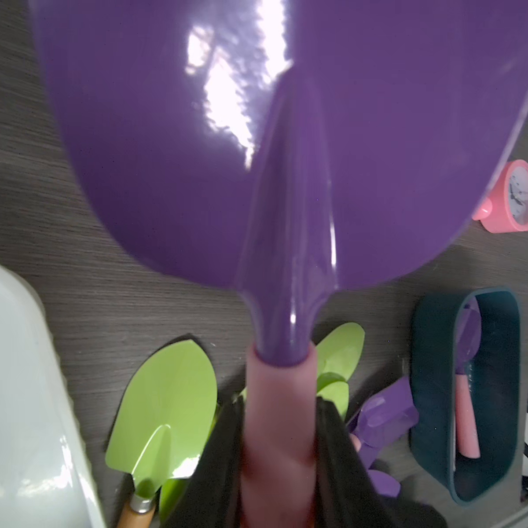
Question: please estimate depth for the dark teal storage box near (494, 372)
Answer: 42.8 cm

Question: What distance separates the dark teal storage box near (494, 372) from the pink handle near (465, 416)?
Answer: 7.8 cm

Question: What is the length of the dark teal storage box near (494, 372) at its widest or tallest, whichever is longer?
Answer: 24.0 cm

